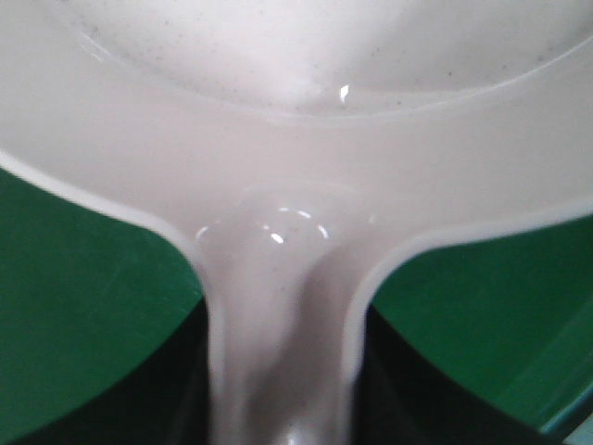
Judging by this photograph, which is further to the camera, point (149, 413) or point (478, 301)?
point (478, 301)

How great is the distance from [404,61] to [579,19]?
4.4 cm

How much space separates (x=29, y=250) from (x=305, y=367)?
0.21m

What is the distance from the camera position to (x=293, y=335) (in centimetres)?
9.7

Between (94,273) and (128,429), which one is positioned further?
(94,273)

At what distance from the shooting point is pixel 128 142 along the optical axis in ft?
0.39

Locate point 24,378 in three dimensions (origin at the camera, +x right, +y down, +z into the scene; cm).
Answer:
(-16.3, 11.1, 29.3)

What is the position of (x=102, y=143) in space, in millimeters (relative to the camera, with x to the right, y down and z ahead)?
(-46, -15, 117)

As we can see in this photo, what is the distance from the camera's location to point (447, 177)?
0.12 m

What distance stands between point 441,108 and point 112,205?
0.09m

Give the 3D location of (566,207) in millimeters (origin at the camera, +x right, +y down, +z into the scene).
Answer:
(82, 1, 133)

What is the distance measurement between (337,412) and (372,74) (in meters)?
0.09

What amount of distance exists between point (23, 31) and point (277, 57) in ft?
0.23

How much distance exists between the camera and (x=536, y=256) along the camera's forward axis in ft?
0.64

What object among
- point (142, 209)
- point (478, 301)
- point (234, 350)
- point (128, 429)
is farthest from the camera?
point (478, 301)

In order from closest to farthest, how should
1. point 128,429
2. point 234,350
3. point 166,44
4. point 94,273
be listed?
point 128,429 < point 234,350 < point 166,44 < point 94,273

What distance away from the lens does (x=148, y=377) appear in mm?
75

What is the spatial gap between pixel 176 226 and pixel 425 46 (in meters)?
0.09

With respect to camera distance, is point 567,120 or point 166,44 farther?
point 166,44

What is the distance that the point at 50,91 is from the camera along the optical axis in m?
0.12

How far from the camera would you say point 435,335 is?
0.715ft

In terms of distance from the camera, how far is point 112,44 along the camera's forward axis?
134mm

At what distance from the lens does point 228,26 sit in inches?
5.36
